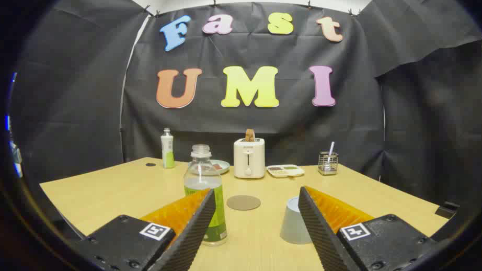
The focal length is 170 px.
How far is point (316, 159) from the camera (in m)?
0.934
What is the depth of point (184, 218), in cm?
8.8
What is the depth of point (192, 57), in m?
0.962
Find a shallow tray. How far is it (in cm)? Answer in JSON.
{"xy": [285, 170], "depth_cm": 70.0}
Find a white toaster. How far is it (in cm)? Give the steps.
Pixel: (249, 157)
Opposite edges: (233, 158), (264, 158)
Size in the image = 264 - 233 = 31 px
Actual size ≈ 12.0 cm
Distance from the camera = focal length · actual size / size in the image = 170 · 12.0 / 31 = 65.8 cm
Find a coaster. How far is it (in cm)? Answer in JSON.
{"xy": [243, 203], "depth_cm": 40.6}
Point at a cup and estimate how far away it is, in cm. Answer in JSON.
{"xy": [295, 221], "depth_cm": 22.5}
